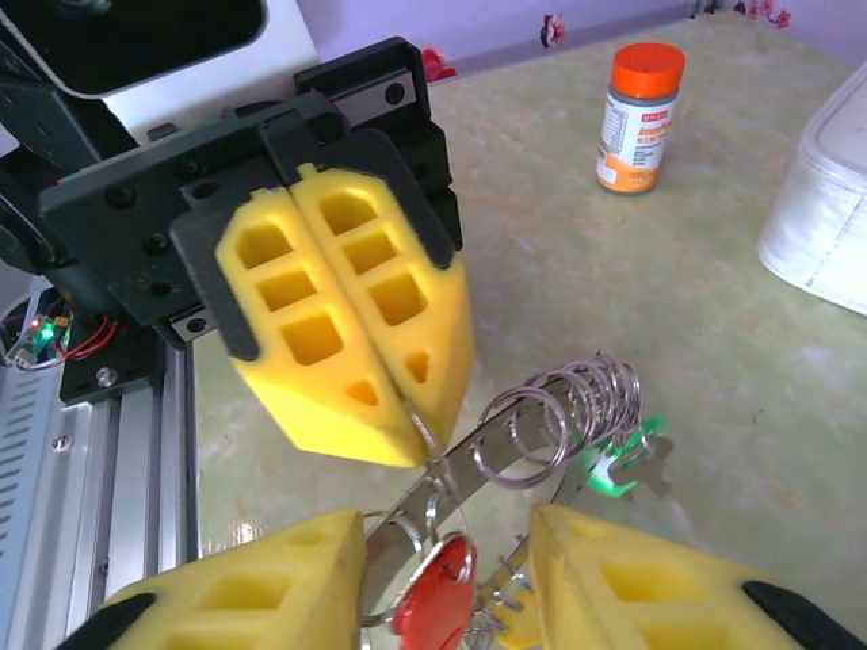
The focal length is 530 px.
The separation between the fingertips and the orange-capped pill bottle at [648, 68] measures 39.4 centimetres.
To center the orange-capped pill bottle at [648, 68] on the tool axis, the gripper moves 15.1 centimetres right and 8.3 centimetres up.
